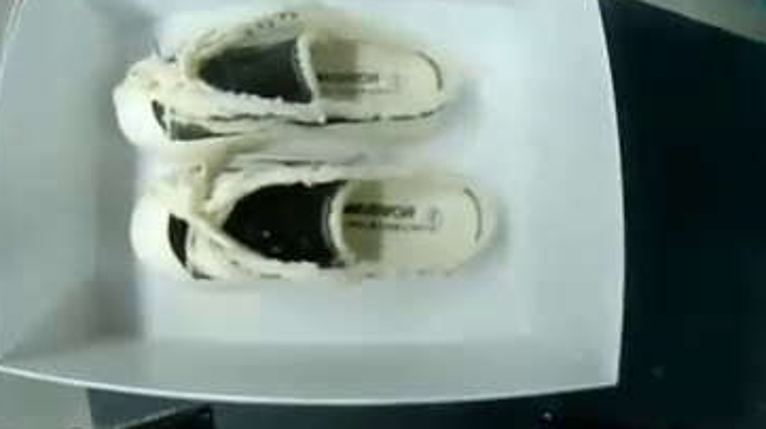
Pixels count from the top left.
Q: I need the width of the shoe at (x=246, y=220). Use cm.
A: 7.3
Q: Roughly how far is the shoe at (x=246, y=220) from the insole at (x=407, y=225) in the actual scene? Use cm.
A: 11.0
